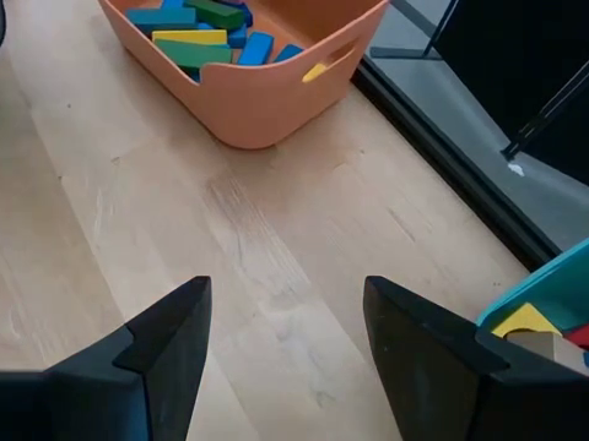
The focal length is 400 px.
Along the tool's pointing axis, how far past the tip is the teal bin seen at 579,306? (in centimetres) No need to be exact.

about 15 cm

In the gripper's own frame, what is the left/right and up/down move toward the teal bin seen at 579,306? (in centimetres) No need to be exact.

22 cm to the right, then 10 cm down

